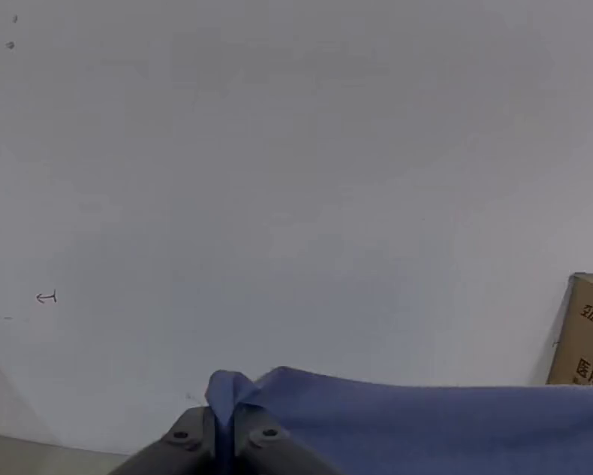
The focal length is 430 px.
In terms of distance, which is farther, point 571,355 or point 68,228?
point 571,355

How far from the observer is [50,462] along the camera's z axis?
786mm

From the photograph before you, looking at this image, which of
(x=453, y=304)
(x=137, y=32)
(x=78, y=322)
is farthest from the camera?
(x=453, y=304)

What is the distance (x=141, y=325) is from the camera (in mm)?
838

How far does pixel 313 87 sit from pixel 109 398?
31.52 inches

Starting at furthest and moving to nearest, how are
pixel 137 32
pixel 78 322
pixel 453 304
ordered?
pixel 453 304 > pixel 78 322 > pixel 137 32

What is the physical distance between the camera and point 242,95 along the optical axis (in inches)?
30.98

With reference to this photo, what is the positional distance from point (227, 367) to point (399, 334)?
0.385m

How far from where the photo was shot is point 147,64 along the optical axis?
747 millimetres

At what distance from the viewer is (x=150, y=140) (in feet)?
2.543

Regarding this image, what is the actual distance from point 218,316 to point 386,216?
401 millimetres

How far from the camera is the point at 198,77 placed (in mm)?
767

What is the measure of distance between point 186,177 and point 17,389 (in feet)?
2.145

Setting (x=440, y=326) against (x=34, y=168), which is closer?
(x=34, y=168)

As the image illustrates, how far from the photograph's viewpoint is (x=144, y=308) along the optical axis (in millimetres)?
832

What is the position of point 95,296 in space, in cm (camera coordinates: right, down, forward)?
(-41.3, 12.5, 81.3)

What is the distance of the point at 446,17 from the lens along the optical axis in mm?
817

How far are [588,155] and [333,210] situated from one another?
69.5 cm

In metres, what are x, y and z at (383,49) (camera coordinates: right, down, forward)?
(0.188, -0.378, 0.811)

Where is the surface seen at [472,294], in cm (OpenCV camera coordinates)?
(40.9, 12.8, 93.9)

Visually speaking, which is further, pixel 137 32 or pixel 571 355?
pixel 571 355

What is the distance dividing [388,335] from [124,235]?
600 millimetres

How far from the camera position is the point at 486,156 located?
884 millimetres
